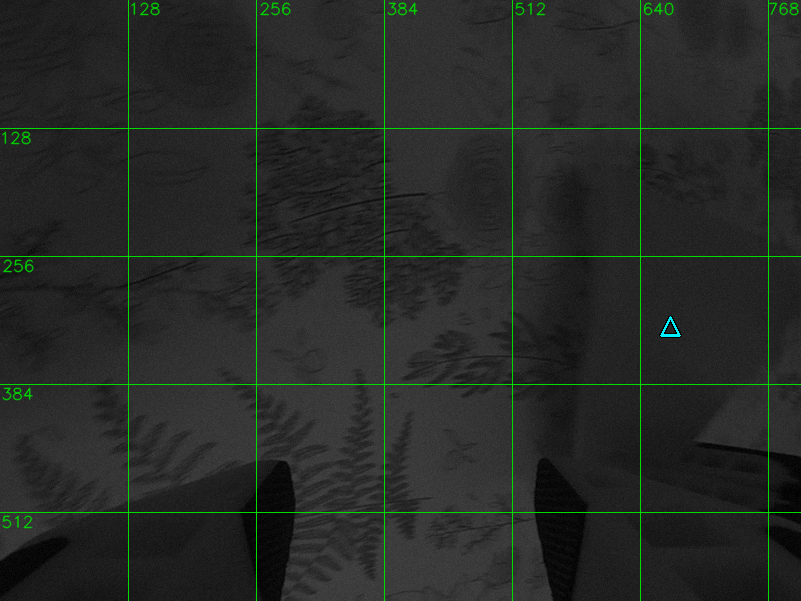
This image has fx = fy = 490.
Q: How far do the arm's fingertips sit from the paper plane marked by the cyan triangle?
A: Approximately 0.133 m.
